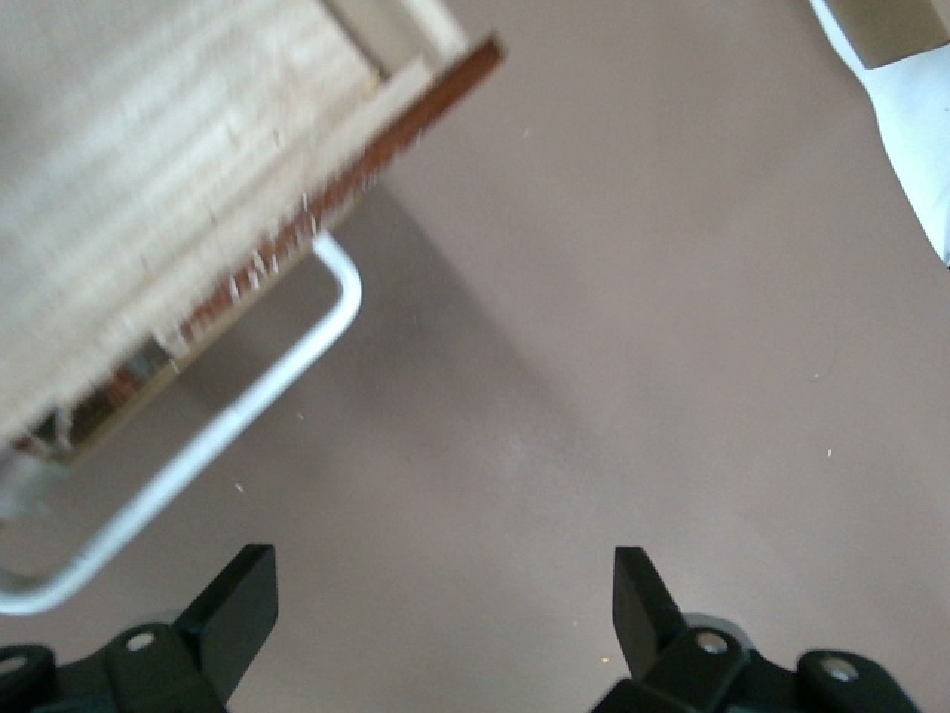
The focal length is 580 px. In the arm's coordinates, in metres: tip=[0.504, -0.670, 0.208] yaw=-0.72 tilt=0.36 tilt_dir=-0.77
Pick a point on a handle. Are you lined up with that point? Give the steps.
Handle: at (24, 594)
Where the gripper would land: (344, 430)
Offset right in the picture ≈ -0.123 m
Offset up in the picture ≈ -0.012 m
Picture right, in the arm's axes = (cos(yaw), sin(yaw)) = (cos(-0.72), sin(-0.72)) = (0.752, -0.659)
Picture up, in the arm's axes = (-sin(yaw), cos(yaw)) = (0.659, 0.752)
Move = offset right * picture right + offset up * picture up = -0.123 * (0.752, -0.659) + (-0.012) * (0.659, 0.752) = (-0.100, 0.072) m
Target = tip + move = (0.504, -0.670) + (-0.100, 0.072) = (0.404, -0.598) m
Distance to move = sqrt((-0.100)^2 + 0.072^2) = 0.123 m
Lined up (within 0.02 m)? 0.123 >= 0.02, so no
